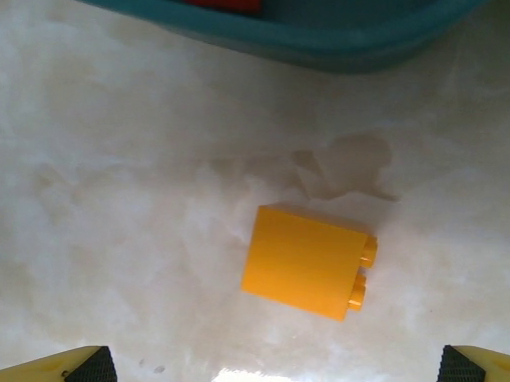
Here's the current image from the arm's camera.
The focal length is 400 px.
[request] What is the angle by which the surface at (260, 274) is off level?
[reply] 3 deg
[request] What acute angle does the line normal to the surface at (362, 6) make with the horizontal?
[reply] 89 deg
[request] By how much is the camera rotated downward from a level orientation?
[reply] 73 deg
